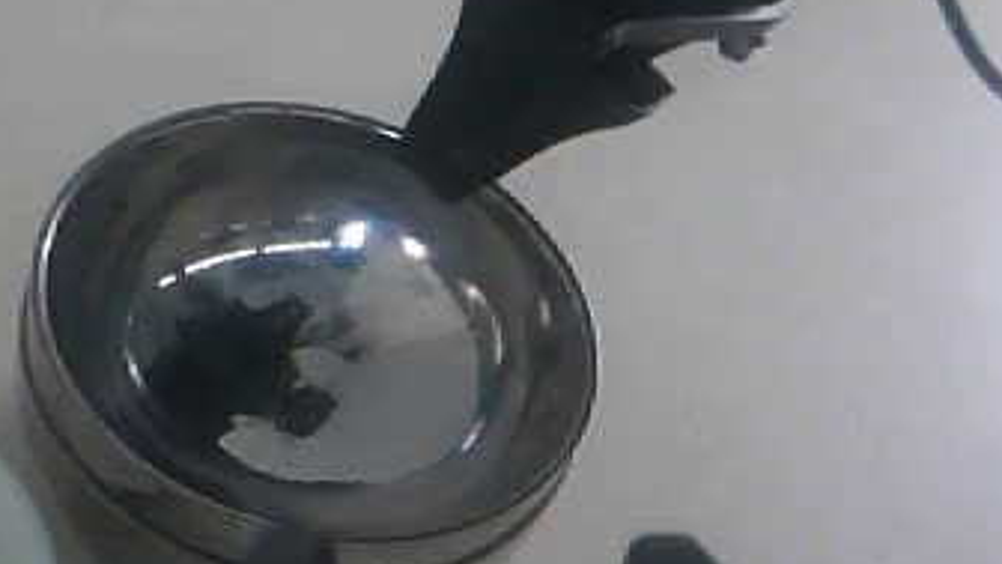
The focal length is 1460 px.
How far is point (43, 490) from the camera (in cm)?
38.7
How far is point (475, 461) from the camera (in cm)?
37.0
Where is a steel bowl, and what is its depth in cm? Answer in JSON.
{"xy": [275, 335], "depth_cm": 38.6}
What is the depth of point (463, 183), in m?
0.38
